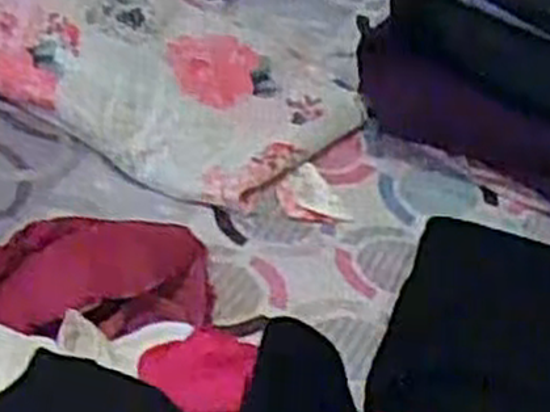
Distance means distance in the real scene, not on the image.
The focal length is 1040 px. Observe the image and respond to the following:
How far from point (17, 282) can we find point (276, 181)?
0.238 m

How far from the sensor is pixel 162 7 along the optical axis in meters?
0.988

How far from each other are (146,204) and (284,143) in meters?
0.129

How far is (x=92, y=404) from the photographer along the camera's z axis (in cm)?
61.0

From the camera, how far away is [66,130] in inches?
35.38

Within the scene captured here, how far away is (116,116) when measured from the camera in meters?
0.903

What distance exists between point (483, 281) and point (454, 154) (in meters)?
0.137

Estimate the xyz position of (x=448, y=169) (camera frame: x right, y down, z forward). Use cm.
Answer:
(15.1, -3.2, 92.1)

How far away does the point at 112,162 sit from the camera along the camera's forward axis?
2.934 ft

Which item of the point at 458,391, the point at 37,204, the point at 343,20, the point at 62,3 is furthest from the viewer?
the point at 343,20

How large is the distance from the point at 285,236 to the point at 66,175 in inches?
7.60

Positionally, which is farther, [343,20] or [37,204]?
[343,20]

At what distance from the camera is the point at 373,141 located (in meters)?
0.933

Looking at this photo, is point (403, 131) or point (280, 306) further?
point (403, 131)

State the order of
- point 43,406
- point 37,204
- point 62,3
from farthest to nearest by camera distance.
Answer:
point 62,3 > point 37,204 > point 43,406

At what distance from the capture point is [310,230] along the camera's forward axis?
87.1cm

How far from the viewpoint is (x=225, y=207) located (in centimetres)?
85.8

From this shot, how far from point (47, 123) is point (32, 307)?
215mm

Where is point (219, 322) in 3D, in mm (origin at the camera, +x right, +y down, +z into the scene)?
(-41, 87, 782)

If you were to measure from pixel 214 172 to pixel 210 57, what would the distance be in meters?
0.128

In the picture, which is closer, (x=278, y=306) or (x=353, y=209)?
(x=278, y=306)

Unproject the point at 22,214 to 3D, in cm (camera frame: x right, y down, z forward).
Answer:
(-20.5, 0.7, 84.1)

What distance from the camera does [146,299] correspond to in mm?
733
